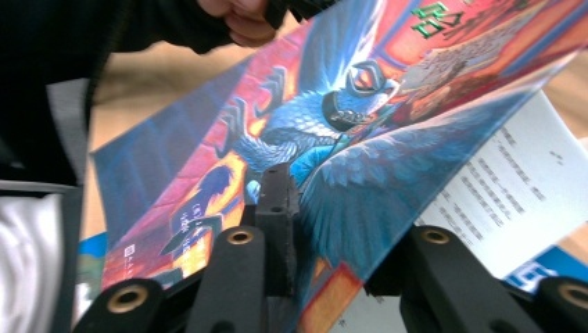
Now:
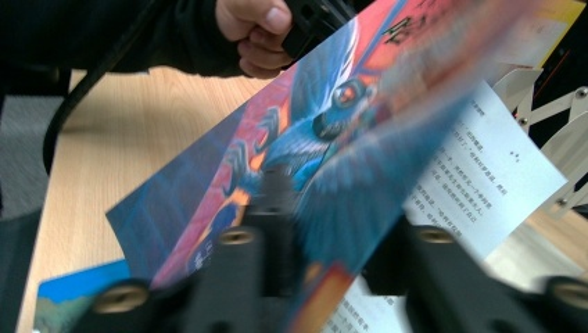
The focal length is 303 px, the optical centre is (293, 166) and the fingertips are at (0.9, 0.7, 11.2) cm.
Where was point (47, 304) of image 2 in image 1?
[90, 259]
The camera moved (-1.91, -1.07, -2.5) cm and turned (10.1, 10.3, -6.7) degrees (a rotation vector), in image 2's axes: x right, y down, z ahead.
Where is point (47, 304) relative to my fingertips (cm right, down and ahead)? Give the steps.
In image 1: (90, 259)
Lens distortion: small
With the camera's turn undone = (90, 259) rotated by (-10.1, -10.3, 6.7) degrees = (-38, 308)
Shift in x = -38 - 47 = -85 px
Pixels from centre = -38 - 293 = -331 px
Depth = (focal length * move right - pixels from centre * move ahead) / shift = (303 * (-1.91) - (-331) * (-2.5)) / (-85) = (-578.73 - 827.5) / (-85) = -1406.23 / (-85) = 16.5 cm
Right of the camera: about -13.5 cm
Down from the camera: about 7.7 cm
From the fingertips = (right, down, depth) - fingertips = (-13.5, 7.7, 16.5) - (0.9, 0.7, 11.2) = (-14.4, 7.0, 5.3) cm
Between the fingers? no
